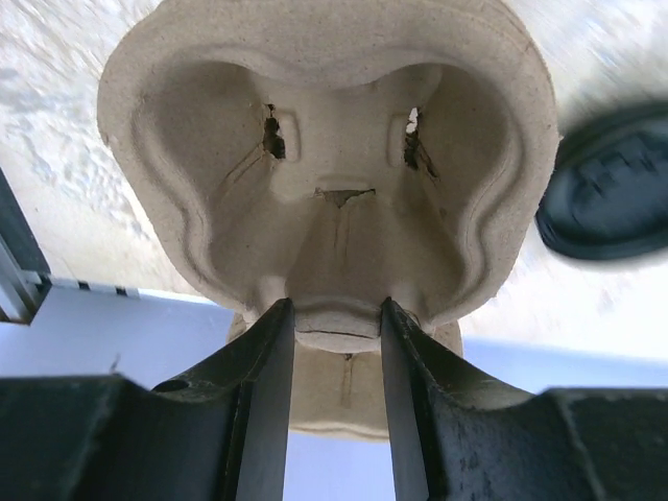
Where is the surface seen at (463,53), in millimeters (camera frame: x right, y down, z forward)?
(23, -39, 77)

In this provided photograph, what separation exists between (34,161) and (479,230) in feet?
0.788

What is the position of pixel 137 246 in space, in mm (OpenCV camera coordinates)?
(-138, -7, 275)

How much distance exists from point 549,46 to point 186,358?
1.058 ft

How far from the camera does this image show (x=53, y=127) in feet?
0.683

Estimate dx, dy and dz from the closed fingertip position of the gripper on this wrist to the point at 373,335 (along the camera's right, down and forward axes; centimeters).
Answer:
(1.3, 1.1, 0.1)

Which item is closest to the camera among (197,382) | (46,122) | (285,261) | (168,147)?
(197,382)

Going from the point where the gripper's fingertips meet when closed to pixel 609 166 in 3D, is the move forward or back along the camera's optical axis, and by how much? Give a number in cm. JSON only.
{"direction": "forward", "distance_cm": 4.4}

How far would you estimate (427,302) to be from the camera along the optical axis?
13.8 cm

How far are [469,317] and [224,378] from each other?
28.4 centimetres

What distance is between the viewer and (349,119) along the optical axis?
0.424 feet

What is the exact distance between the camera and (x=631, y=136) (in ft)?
0.602

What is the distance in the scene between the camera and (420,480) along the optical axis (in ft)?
0.253

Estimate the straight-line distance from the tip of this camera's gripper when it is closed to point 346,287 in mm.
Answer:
10

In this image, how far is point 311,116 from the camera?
0.129 metres

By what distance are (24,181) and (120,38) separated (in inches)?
4.66

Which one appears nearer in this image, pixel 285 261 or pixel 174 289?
pixel 285 261

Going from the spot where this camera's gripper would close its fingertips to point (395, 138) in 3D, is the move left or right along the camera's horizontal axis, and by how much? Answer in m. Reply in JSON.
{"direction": "right", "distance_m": 0.018}

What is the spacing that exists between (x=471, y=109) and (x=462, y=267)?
46 millimetres

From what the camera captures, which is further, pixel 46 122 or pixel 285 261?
pixel 46 122

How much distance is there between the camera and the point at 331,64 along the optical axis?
8.1 centimetres

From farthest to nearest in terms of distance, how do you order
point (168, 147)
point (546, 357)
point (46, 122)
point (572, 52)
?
point (546, 357)
point (46, 122)
point (572, 52)
point (168, 147)

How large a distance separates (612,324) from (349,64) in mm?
346

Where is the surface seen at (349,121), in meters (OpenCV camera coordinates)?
(0.002, -0.043, 0.130)

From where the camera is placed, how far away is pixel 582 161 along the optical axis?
0.636ft

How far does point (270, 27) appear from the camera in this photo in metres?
0.077

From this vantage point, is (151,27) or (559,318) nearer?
(151,27)
